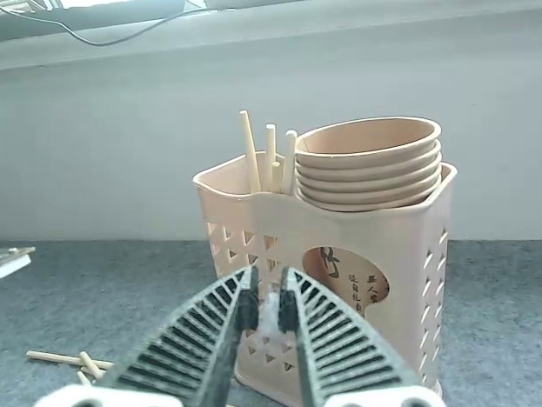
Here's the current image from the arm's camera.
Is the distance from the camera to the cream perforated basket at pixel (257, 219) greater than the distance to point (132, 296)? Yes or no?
No
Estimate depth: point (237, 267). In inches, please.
9.8 in
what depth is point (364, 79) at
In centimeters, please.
41.8 cm
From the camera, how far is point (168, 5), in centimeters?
41.7 cm
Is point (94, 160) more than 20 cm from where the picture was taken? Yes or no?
Yes
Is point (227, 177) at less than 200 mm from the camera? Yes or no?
No
